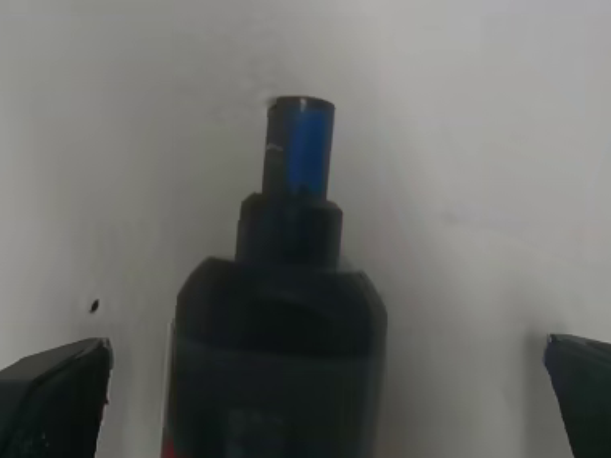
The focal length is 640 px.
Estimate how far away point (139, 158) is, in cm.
11.7
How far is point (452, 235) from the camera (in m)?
0.11
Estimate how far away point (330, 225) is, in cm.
9.2
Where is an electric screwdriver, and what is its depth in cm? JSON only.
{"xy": [269, 452], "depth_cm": 8.5}
